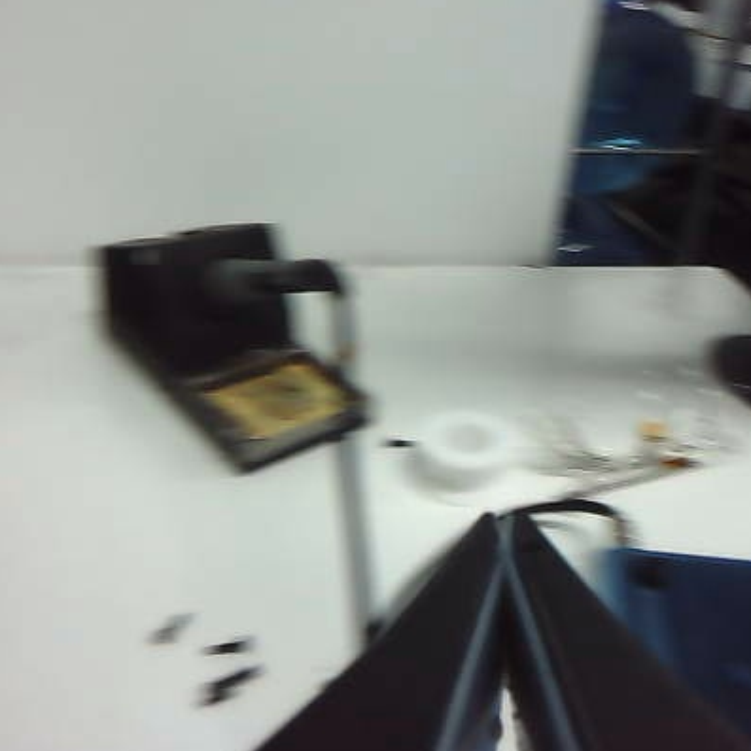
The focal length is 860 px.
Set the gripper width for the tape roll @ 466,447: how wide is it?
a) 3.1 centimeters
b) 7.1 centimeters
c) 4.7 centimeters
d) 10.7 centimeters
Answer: c
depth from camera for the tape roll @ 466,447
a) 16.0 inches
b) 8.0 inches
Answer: a
